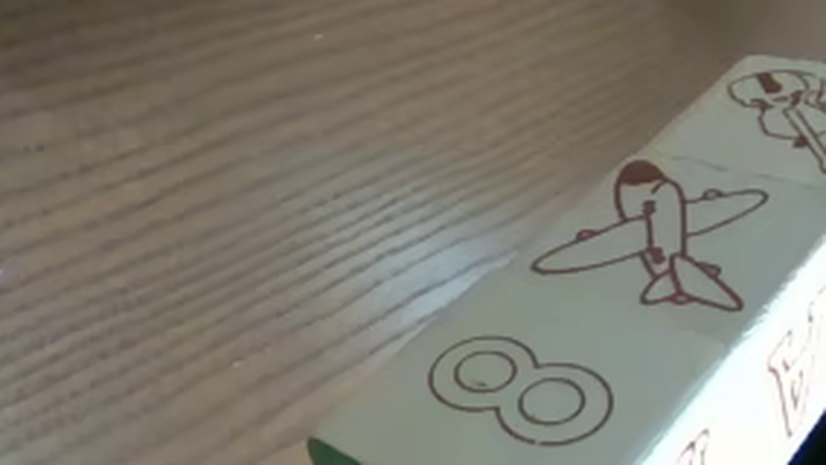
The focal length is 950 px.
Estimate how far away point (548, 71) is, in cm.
27.5
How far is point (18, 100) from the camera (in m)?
0.144
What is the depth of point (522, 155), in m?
0.275
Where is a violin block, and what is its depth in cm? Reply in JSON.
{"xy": [554, 454], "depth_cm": 9.1}
